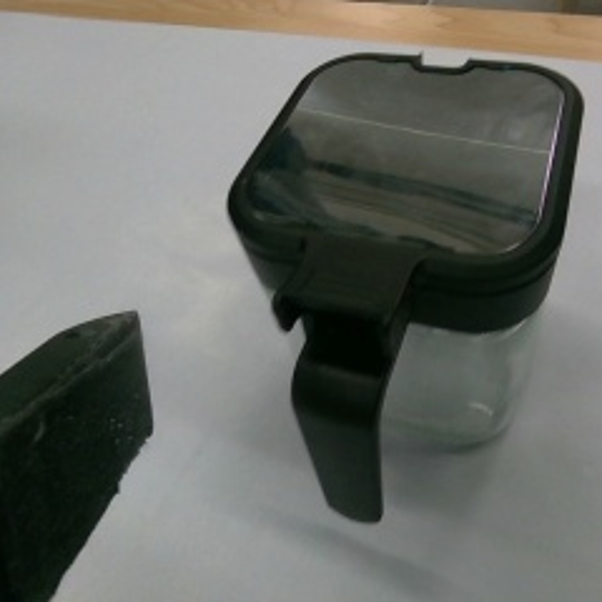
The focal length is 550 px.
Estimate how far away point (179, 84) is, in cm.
32.5
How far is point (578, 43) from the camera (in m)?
0.331
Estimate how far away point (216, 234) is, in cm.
24.3
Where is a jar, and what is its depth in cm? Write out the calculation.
Pixel: (405, 237)
Opposite edges: (251, 264), (536, 307)
Size in pixels = √((536 - 251)² + (307 - 264)²) = 288 px
Physical size ≈ 5.9 cm
Distance = focal length × physical size / size in pixels = 550 × 5.9 / 288 = 11.3 cm
